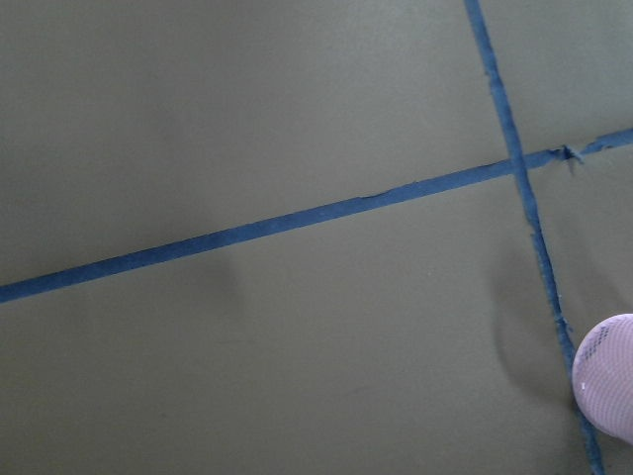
[request] From this vantage point, how far off is the point at <370, 250>? In millimeters, please. Reply in plain English.
[reply] 294 mm, roughly.
[request] Estimate depth: the point at <465, 297>. In millimeters, please. Reply in plain English.
[reply] Somewhere near 298 mm.
[request] The point at <181, 236>: less than 600 mm from camera?
[reply] yep
[request] Depth of the point at <531, 259> from the viewer? In millimeters, please. Reply in plain English.
[reply] It's about 303 mm away.
[request] The point at <483, 60> — depth? In millimeters, please. Reply in plain English.
[reply] It's roughly 305 mm from the lens.
[request] Let me know the depth of the point at <616, 433>. In millimeters, please. Reply in plain English.
[reply] The camera is 283 mm from the point at <616, 433>.
[request] Tell me how far into the scene the point at <258, 344> sits, measured from the camera. In millimeters, please. Reply in plain English.
[reply] 286 mm from the camera.
[request] Give the 3D distance separating the point at <181, 236> and the point at <616, 433>. In millimeters, please. Reply in plain English.
[reply] Looks like 296 mm.
